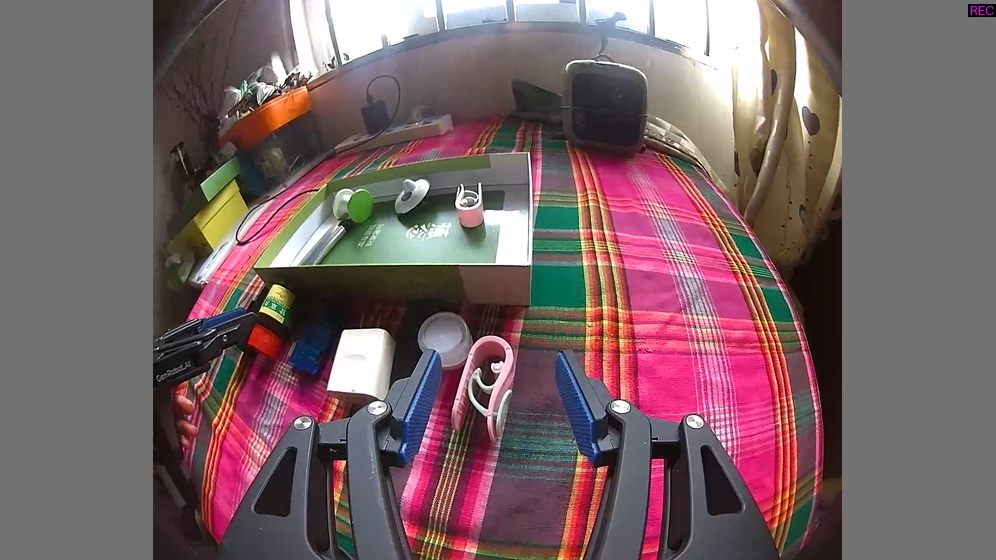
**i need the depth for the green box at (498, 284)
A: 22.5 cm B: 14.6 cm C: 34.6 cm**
B: 14.6 cm

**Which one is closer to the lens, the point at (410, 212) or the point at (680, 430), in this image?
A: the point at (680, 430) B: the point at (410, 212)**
A: the point at (680, 430)

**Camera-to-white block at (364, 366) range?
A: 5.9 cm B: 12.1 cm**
B: 12.1 cm

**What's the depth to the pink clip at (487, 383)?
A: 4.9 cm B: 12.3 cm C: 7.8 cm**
B: 12.3 cm

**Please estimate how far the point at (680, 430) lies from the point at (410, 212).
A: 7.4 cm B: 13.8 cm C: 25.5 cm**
C: 25.5 cm

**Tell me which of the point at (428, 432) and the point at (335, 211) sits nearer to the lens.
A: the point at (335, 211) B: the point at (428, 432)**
B: the point at (428, 432)

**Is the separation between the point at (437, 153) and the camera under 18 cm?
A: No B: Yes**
A: No

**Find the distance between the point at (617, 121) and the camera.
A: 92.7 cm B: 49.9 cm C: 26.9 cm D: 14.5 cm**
C: 26.9 cm

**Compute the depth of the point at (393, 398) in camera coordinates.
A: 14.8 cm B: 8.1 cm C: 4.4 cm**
B: 8.1 cm

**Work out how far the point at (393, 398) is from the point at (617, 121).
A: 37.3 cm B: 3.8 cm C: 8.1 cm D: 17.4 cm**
A: 37.3 cm

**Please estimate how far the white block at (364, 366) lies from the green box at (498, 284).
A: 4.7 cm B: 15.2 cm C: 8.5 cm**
C: 8.5 cm

